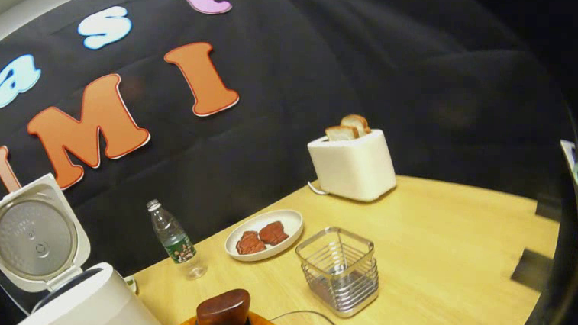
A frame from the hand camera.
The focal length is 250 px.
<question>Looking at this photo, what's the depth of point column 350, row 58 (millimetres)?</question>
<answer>855</answer>
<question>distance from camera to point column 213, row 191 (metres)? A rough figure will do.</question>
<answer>0.72</answer>
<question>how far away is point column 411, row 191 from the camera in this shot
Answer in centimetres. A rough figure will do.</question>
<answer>51</answer>
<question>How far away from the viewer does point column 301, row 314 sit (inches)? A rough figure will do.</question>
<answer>11</answer>
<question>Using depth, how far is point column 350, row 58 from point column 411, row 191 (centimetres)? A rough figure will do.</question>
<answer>62</answer>
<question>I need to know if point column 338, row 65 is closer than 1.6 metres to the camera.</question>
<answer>yes</answer>
